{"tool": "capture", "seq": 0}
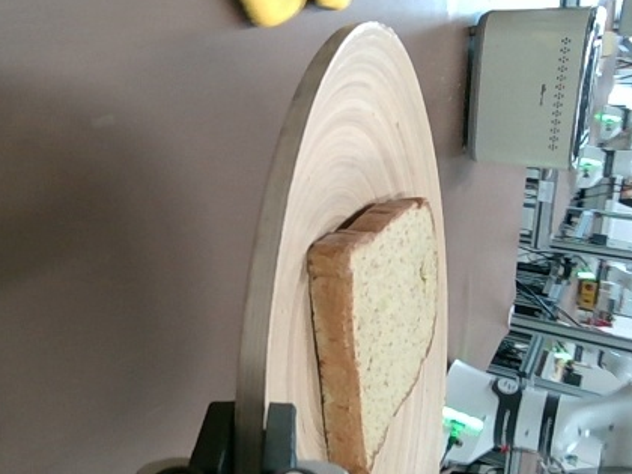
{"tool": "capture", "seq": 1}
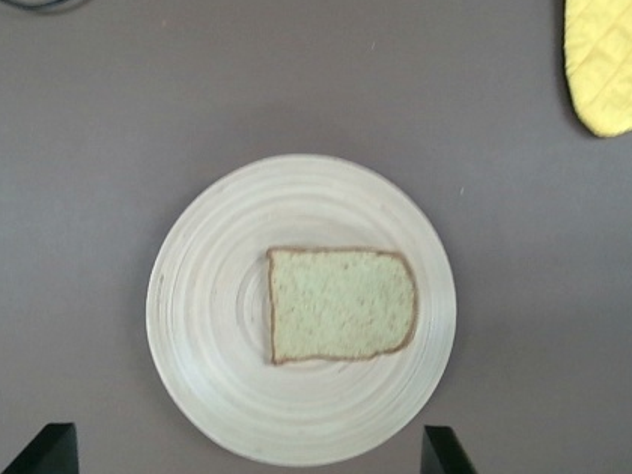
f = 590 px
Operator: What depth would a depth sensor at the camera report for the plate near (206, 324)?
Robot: 58.1 cm
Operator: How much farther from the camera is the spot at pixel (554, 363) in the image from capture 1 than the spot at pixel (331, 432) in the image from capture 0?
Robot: 38.5 cm
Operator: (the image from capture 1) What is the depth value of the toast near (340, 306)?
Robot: 58.1 cm
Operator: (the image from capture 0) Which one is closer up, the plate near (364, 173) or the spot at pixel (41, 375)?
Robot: The plate near (364, 173)
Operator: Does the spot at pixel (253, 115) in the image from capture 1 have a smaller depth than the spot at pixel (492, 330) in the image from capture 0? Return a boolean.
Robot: True
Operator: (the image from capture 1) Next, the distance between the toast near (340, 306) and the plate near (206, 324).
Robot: 13.5 cm
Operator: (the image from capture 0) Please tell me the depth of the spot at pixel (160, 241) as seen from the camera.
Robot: 38.8 cm
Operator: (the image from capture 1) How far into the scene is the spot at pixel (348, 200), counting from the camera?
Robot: 58.6 cm
